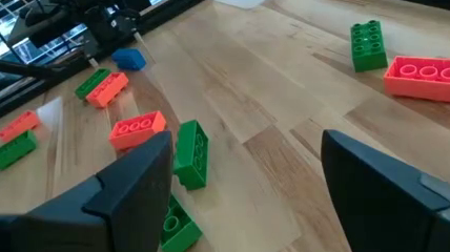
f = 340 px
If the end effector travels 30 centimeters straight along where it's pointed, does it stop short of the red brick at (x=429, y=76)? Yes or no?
No.

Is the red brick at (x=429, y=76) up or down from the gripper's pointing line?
Down.

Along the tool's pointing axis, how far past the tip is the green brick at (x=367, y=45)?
25.4 centimeters.

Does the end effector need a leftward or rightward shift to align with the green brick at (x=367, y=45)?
Right.

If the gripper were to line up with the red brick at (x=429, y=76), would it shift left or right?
Right.

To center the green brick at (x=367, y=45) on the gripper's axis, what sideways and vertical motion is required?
Right 14.5 centimeters, then down 3.0 centimeters.

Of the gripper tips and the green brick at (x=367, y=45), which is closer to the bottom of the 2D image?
The gripper tips.

